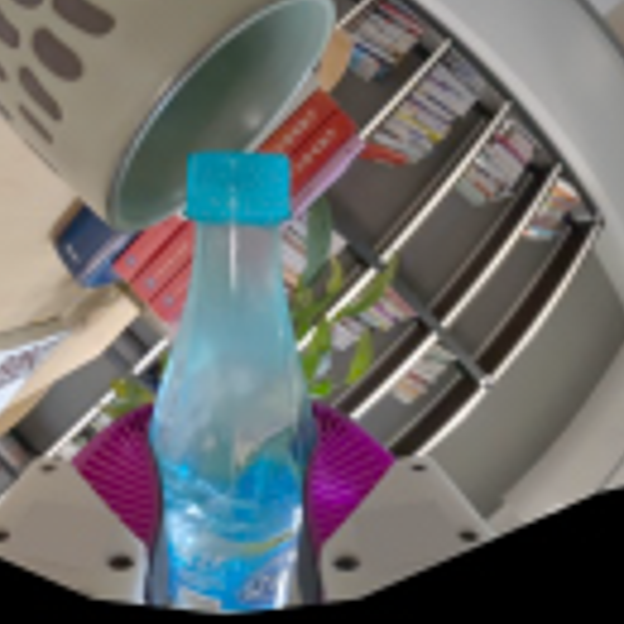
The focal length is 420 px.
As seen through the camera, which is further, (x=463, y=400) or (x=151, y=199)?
(x=463, y=400)

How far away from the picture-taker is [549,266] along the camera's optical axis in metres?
2.104

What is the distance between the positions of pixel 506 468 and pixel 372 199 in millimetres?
1896

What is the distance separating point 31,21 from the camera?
59 millimetres

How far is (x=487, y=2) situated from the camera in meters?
1.497

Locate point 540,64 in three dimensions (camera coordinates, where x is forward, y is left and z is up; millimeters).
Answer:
(1561, -1207, 1100)

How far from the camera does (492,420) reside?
225.0 cm

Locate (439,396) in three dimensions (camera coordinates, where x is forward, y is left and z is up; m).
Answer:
(2.187, -0.702, -0.472)

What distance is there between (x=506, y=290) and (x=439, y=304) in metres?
0.438

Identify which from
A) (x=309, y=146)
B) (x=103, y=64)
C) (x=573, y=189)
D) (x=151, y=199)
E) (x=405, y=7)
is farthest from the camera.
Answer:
(x=573, y=189)

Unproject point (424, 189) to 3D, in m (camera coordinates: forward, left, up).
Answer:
(2.005, -0.587, 0.586)

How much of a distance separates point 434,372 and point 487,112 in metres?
1.373

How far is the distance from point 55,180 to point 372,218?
1899mm

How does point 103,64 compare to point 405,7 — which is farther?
point 405,7

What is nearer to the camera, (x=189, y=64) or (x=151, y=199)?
(x=189, y=64)

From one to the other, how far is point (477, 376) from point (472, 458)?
745 mm

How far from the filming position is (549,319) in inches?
85.56

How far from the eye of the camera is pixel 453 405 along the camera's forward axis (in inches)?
79.05

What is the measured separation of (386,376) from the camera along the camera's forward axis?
190.5 centimetres

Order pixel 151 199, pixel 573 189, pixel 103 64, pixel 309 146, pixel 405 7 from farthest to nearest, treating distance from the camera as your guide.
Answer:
pixel 573 189 → pixel 405 7 → pixel 309 146 → pixel 151 199 → pixel 103 64

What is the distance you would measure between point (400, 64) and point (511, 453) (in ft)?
7.735

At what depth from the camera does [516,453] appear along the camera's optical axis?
7.635ft

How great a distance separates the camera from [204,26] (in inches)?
2.43
